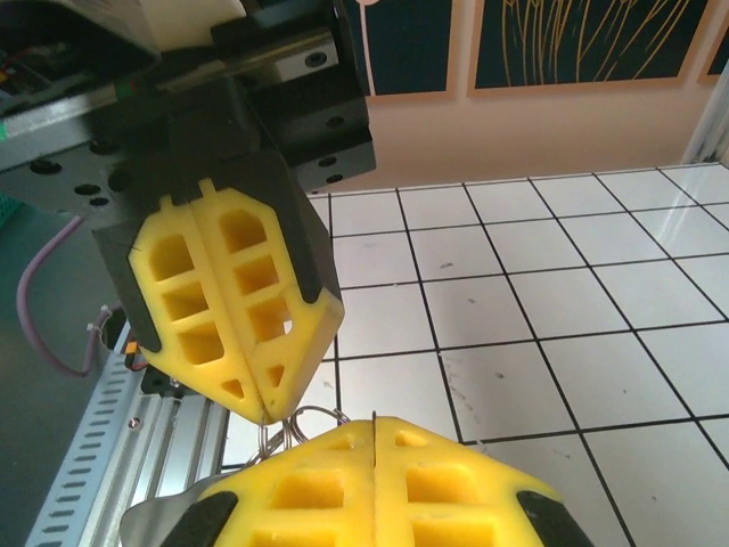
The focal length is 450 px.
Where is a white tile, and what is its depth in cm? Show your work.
Pixel: (474, 310)
Opposite edges: (432, 315), (517, 307)
Apparent size = √((517 − 432)² + (315 − 307)²) = 85 px
Physical size ≈ 9.2 cm
Depth = focal length × physical size / apparent size = 450 × 9.2 / 85 = 48.7 cm
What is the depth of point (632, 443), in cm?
36.4
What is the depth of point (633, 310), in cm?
47.2
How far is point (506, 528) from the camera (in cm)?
5.6
